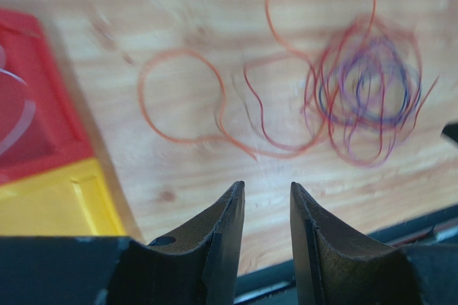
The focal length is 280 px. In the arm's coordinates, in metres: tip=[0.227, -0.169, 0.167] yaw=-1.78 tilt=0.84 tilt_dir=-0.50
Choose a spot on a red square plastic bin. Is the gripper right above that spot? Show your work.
Red square plastic bin: at (35, 117)
Going straight down, the gripper lands at: (222, 160)
Error right in the image ≈ -0.153 m
Error up in the image ≈ 0.041 m
Image right, in the arm's axes = (cos(yaw), sin(yaw)) = (cos(-1.78), sin(-1.78)) = (-0.208, -0.978)
Image up, in the arm's axes = (-sin(yaw), cos(yaw)) = (0.978, -0.208)
Move = error right * image right + error up * image up = -0.153 * (-0.208, -0.978) + 0.041 * (0.978, -0.208) = (0.072, 0.141) m
New position = tip + move = (0.227, -0.169) + (0.072, 0.141) = (0.299, -0.028) m
Distance to move = sqrt(0.072^2 + 0.141^2) = 0.158 m
Lined up (within 0.02 m)? 0.158 >= 0.02, so no
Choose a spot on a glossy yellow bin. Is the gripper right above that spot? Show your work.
Glossy yellow bin: at (56, 203)
Going straight down, the gripper lands at: (222, 160)
Error right in the image ≈ -0.147 m
Error up in the image ≈ -0.032 m
Image right, in the arm's axes = (cos(yaw), sin(yaw)) = (cos(-1.78), sin(-1.78)) = (-0.208, -0.978)
Image up, in the arm's axes = (-sin(yaw), cos(yaw)) = (0.978, -0.208)
Move = error right * image right + error up * image up = -0.147 * (-0.208, -0.978) + (-0.032) * (0.978, -0.208) = (-0.001, 0.150) m
New position = tip + move = (0.227, -0.169) + (-0.001, 0.150) = (0.226, -0.019) m
Distance to move = sqrt((-0.001)^2 + 0.150^2) = 0.150 m
Lined up (within 0.02 m)? 0.150 >= 0.02, so no
